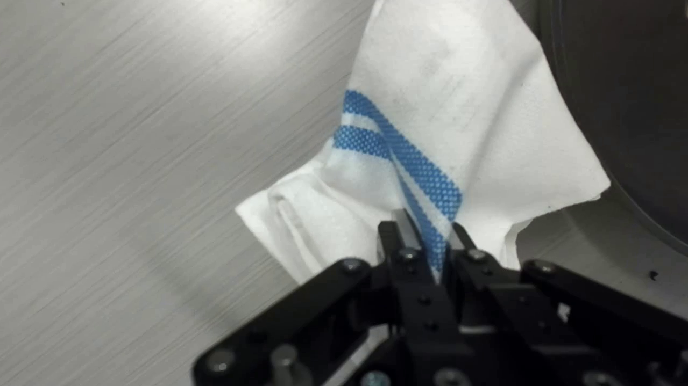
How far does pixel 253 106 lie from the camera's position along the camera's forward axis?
0.249m

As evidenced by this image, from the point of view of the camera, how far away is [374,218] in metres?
0.165

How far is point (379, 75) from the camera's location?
0.147m

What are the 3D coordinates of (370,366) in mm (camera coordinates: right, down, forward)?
(6, 39, 88)

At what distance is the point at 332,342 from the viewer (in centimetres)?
11.6

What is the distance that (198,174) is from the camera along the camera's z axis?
25.4 cm

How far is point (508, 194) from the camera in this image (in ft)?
0.494

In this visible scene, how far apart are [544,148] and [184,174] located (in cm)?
20.6

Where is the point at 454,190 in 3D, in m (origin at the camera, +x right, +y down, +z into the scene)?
(0.038, -0.001, 0.138)

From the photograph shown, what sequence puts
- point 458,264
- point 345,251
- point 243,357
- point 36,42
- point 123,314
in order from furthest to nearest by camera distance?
point 123,314 → point 36,42 → point 345,251 → point 458,264 → point 243,357

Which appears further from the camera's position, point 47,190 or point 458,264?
point 47,190

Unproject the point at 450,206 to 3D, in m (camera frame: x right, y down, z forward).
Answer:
(0.037, 0.005, 0.137)

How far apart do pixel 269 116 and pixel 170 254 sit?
11.2 centimetres

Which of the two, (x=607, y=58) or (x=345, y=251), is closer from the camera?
(x=345, y=251)

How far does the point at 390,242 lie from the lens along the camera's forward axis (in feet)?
0.485

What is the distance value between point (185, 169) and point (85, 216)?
71 mm

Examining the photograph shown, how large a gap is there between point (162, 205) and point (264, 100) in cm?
9.5

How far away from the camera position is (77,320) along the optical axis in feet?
0.869

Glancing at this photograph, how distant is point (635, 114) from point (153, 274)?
1.083 ft

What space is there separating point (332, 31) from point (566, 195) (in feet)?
0.542

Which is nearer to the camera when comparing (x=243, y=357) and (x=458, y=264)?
(x=243, y=357)

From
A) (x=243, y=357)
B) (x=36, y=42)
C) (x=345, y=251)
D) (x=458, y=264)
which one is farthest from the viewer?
(x=36, y=42)

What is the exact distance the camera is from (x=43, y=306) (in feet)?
0.861
